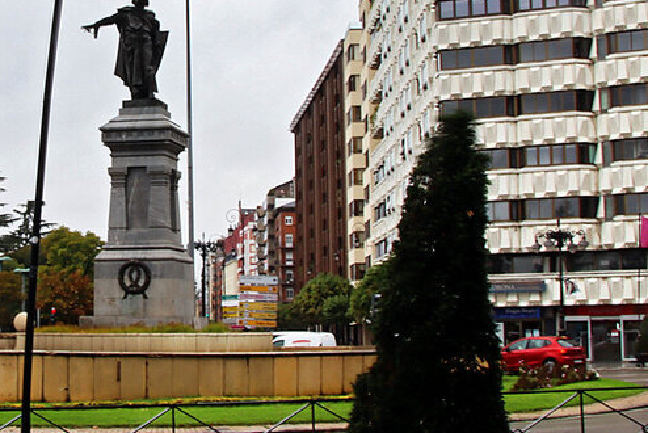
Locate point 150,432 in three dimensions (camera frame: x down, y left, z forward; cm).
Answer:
(365, 296, 2156)

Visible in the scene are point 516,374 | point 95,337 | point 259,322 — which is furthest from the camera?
point 259,322

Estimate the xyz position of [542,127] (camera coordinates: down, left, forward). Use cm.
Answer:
(-467, -1133, 6733)

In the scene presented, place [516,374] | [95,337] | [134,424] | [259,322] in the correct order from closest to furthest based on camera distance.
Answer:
[134,424]
[95,337]
[516,374]
[259,322]

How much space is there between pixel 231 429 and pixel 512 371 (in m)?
14.8

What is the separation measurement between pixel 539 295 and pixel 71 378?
45.4m

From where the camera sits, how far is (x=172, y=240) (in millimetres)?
29043

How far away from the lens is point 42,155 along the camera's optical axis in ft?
31.5

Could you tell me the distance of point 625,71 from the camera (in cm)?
6615

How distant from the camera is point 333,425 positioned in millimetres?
22480

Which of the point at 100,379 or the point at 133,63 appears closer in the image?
the point at 100,379

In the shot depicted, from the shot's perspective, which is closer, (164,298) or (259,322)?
(164,298)

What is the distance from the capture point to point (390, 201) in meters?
80.7

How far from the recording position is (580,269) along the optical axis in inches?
2629

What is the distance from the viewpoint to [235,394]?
25275 mm

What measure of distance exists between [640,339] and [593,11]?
782 inches

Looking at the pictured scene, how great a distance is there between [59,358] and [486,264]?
16.4m

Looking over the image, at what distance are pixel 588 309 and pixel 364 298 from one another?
1216 centimetres

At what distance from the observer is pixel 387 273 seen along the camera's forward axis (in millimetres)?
9848

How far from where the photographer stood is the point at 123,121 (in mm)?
28870

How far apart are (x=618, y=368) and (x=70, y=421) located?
35688 mm

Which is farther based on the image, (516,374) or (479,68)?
(479,68)

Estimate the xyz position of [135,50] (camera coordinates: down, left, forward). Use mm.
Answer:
(-3950, 4481, 29704)
